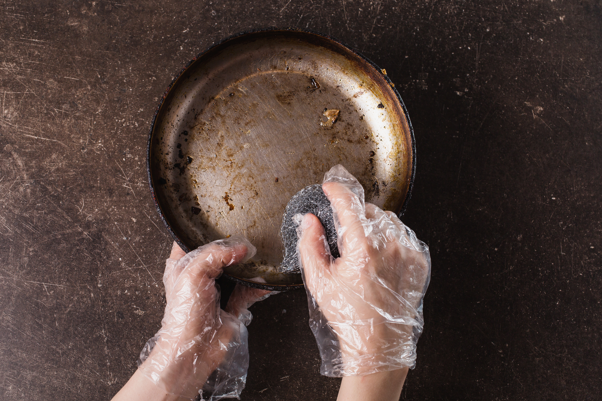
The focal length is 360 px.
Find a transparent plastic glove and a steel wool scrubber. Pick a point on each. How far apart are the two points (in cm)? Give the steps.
Transparent plastic glove: pixel (362, 284), depth ≈ 31.1 cm
Steel wool scrubber: pixel (289, 226), depth ≈ 34.1 cm
Difference in the image plane ≈ 7.9 cm
Depth difference = 34.1 − 31.1 = 3.0 cm
Distance = √(difference in the image plane² + depth difference²) = √(7.9² + 3.0²) = 8.5 cm
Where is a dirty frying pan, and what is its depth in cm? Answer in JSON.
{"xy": [271, 140], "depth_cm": 37.6}
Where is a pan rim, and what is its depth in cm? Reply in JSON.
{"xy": [238, 35], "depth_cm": 34.5}
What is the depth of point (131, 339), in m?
0.420
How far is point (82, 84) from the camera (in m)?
0.424
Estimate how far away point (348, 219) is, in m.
0.316
